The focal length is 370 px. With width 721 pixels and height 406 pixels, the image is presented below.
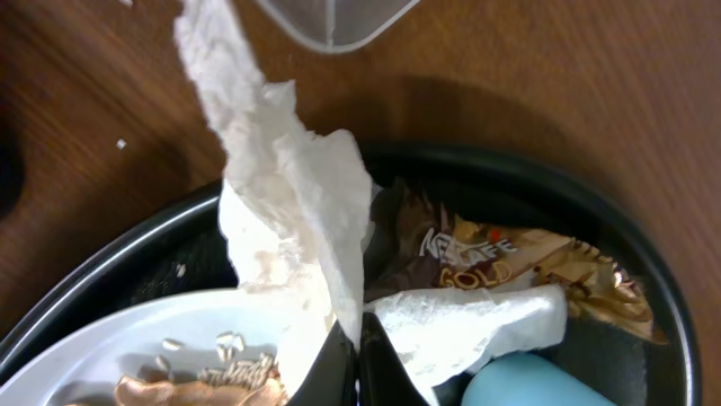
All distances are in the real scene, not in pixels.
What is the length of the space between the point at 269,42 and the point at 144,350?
0.126 metres

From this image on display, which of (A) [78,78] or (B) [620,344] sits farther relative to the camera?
(B) [620,344]

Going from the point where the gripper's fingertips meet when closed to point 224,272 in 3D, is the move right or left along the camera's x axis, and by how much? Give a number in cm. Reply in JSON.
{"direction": "left", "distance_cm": 5.3}

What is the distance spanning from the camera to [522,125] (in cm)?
16.9

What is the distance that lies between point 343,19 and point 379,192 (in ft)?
0.220

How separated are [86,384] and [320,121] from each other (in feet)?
0.436

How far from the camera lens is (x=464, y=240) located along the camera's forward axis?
157 mm

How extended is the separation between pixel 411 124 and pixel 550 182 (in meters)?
0.064

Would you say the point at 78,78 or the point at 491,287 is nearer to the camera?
the point at 78,78

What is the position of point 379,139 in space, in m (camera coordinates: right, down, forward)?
(0.008, -0.027, 0.154)

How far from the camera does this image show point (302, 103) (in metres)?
0.144

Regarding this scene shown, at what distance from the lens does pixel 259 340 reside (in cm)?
14.7

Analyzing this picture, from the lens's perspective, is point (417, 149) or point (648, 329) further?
point (648, 329)

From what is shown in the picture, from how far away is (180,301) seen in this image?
0.449 feet

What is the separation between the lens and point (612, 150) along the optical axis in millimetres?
184

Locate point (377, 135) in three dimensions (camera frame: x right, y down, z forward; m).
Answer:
(0.007, -0.028, 0.154)

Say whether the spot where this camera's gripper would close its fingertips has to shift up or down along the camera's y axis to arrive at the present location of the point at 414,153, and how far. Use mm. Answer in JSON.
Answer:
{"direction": "up", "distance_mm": 53}

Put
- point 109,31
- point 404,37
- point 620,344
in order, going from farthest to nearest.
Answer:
point 620,344
point 404,37
point 109,31

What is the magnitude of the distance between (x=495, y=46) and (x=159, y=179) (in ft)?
0.487

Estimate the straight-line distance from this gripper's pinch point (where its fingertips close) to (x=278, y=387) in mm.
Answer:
73

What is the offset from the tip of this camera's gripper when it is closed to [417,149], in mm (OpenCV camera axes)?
(23, -55, 45)

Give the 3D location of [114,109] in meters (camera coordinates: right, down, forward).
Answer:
(-0.088, -0.033, 0.129)

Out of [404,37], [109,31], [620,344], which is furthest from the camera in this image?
[620,344]

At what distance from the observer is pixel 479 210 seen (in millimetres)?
167

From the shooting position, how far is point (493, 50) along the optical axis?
15.8 centimetres

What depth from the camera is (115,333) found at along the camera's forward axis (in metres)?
0.131

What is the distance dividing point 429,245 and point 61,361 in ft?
0.461
